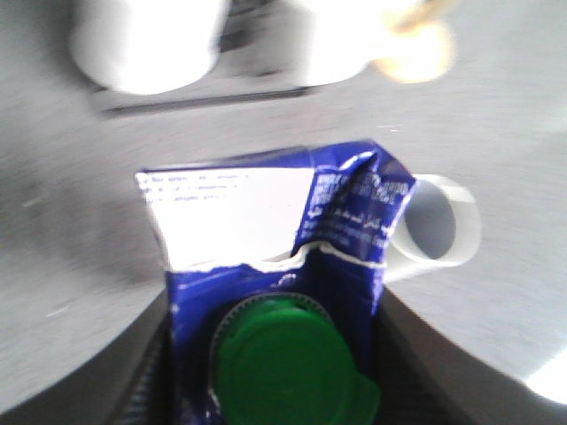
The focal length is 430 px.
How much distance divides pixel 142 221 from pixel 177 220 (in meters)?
0.326

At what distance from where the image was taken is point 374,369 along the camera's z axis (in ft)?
0.293

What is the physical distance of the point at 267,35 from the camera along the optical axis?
35.9 centimetres

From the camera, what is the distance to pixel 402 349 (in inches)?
3.00

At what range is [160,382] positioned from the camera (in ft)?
0.266

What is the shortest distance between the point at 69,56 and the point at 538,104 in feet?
2.130

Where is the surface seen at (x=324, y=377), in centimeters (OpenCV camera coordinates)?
(0.8, 3.6, 8.5)

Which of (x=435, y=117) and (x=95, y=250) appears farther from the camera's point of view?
(x=435, y=117)

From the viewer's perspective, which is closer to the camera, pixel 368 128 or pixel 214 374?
pixel 214 374

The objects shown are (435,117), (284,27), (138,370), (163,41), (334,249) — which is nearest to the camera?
(138,370)

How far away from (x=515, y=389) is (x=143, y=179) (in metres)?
0.065

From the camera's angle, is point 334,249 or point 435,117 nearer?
point 334,249

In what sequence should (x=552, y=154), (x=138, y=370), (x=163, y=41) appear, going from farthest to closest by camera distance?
(x=552, y=154) → (x=163, y=41) → (x=138, y=370)

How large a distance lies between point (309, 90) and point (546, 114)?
40.1 centimetres

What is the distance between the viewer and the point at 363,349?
0.092 m

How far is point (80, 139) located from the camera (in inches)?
15.34

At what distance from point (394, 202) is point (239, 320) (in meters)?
0.037

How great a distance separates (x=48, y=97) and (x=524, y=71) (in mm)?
675

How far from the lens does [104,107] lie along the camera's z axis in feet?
1.333

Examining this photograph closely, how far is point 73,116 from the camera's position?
15.57 inches

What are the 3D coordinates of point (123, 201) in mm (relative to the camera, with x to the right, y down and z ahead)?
(-141, 7, 385)

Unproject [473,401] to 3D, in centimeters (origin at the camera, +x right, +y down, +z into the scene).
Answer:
(2.6, 2.9, 6.1)

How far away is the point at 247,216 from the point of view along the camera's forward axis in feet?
0.275
